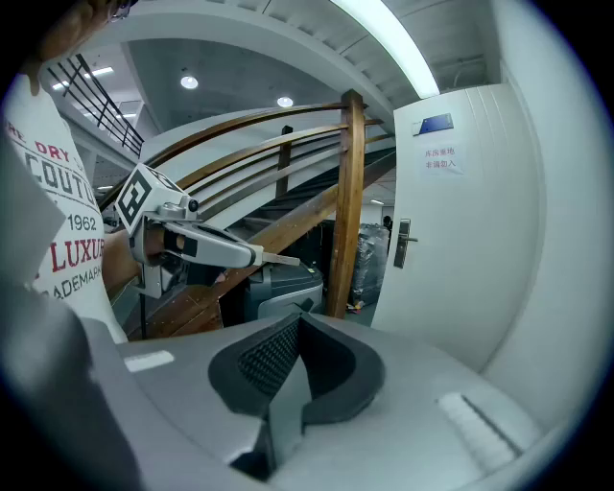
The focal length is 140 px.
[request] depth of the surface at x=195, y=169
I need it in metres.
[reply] about 1.62 m
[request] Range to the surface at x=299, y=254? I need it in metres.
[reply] about 1.81 m
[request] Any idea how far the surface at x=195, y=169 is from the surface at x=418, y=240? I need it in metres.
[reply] about 2.64 m
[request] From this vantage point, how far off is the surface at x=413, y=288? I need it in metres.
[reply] about 0.83 m
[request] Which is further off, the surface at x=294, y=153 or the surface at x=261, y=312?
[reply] the surface at x=294, y=153
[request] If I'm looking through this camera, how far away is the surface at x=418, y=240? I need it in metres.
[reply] about 0.80 m
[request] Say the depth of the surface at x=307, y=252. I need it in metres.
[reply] about 1.84 m
